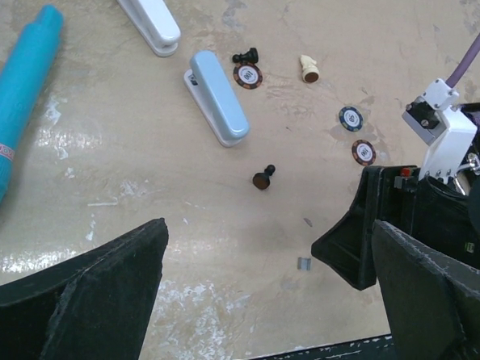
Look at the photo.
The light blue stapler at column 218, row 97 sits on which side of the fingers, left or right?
left
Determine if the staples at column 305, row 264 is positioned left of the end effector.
no
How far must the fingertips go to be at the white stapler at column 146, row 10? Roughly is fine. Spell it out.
three hundred thirty-five millimetres
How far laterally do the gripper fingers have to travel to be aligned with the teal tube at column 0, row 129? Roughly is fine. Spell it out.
two hundred thirty-eight millimetres left
